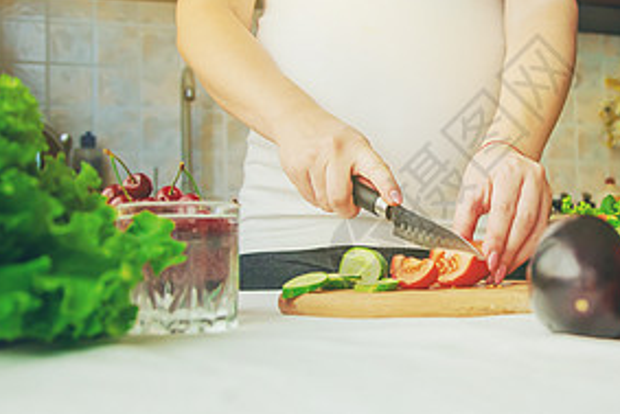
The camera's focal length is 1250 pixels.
Give me the depth of the eggplant seen at (583, 279).
(a) 1.788 m
(b) 0.830 m
(c) 0.385 m
-> b
Give me the depth of the bowl seen at (193, 277).
(a) 0.515 m
(b) 0.926 m
-> b
Give me the depth of the kitchen knife seen at (410, 222).
(a) 3.015 m
(b) 1.940 m
(c) 1.249 m
-> c
Give me the depth of the point at (213, 272).
(a) 0.941 m
(b) 1.455 m
(c) 0.609 m
-> a
Give me the depth of the point at (185, 301).
(a) 1.467 m
(b) 0.919 m
(c) 0.576 m
-> b
Give me the depth of the point at (509, 213).
(a) 1.357 m
(b) 3.225 m
(c) 0.880 m
(d) 2.092 m
-> a
